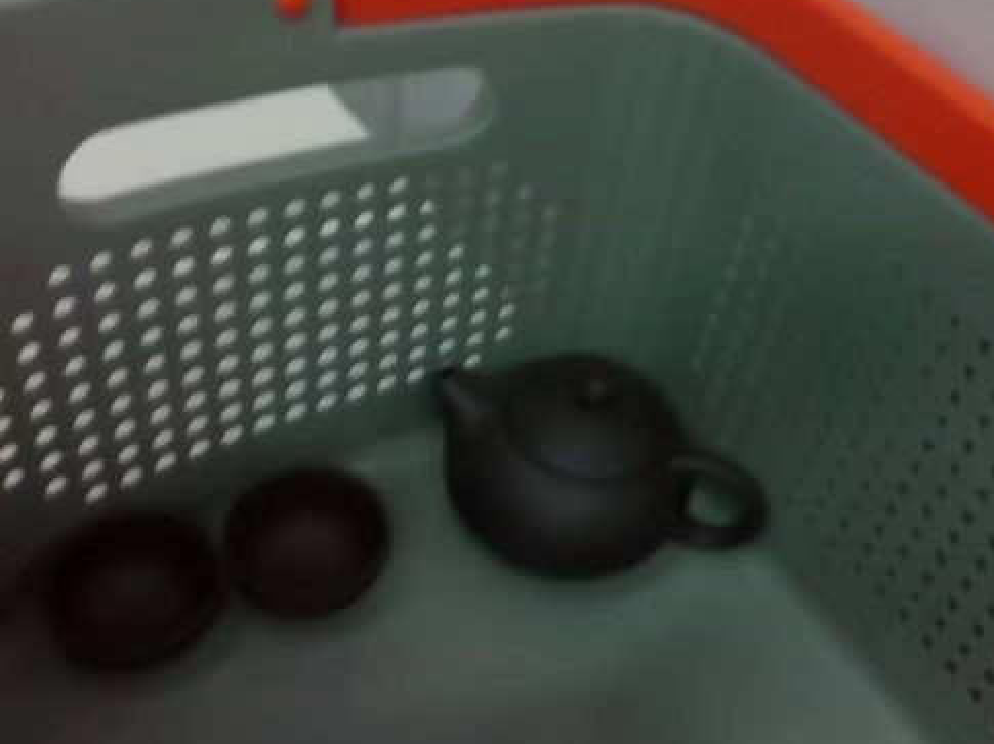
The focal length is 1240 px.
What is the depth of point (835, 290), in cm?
35.7
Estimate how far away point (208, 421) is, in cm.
36.6
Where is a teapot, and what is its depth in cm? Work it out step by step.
Position in the image: (576, 466)
Opposite edges: (448, 480), (708, 452)
Size in pixels = √((708 - 448)² + (480 - 452)²) = 262 px
True size ≈ 8.4 cm
Distance from the camera = focal length × true size / size in pixels = 1240 × 8.4 / 262 = 39.8 cm
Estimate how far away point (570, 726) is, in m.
0.367
